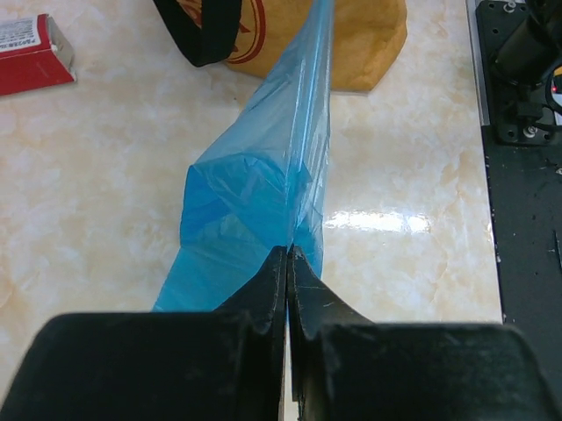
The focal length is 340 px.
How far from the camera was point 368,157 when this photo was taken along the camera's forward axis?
0.363 metres

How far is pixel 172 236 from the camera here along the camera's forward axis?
1.065ft

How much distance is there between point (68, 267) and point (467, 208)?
1.287ft

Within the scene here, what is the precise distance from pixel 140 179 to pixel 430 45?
0.369m

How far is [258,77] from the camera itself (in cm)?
38.2

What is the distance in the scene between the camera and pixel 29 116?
0.351 metres

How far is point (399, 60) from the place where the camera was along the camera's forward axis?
0.403m

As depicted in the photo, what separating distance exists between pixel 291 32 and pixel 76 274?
29.0 centimetres

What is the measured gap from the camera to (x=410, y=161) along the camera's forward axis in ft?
1.196

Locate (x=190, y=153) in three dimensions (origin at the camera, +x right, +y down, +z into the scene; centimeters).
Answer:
(-9.8, -5.9, 35.1)

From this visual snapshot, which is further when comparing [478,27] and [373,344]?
[478,27]

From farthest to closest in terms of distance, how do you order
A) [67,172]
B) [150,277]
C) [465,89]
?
[465,89]
[67,172]
[150,277]

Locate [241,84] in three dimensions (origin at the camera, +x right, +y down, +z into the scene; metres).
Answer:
(-0.048, -0.140, 0.379)

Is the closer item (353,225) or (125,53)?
(353,225)

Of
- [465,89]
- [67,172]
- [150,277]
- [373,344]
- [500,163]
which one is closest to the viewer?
[373,344]

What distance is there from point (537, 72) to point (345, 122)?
0.686ft

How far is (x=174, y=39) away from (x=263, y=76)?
10.0 centimetres

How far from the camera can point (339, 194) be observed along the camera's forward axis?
34.9 centimetres

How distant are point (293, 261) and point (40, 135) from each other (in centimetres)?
35.0

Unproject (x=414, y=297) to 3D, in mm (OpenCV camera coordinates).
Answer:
(122, 82, 323)

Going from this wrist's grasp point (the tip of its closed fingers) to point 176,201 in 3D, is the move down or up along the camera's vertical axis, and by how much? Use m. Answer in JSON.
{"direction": "up", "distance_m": 0.029}

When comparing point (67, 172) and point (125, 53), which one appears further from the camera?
point (125, 53)

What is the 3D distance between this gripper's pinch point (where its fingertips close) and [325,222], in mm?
193

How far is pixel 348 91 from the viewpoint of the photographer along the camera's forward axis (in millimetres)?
384

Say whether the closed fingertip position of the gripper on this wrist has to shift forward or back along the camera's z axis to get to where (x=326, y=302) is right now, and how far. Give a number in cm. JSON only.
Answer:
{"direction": "back", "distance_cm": 6.3}

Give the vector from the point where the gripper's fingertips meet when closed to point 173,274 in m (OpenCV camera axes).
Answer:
(-0.104, 0.040, 0.165)

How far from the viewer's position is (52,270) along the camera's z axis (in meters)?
0.308
